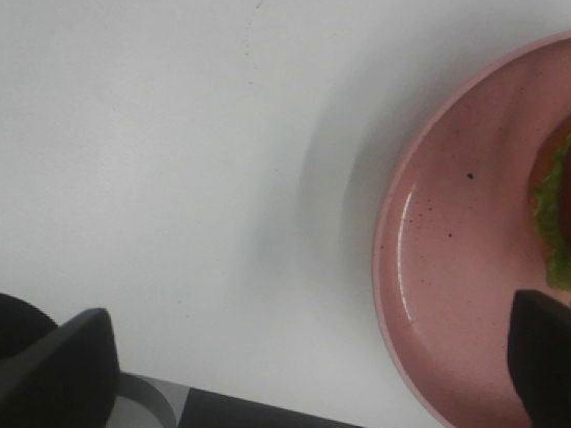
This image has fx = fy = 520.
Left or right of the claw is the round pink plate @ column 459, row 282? Right.
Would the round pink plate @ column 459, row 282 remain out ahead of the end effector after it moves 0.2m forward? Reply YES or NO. NO.
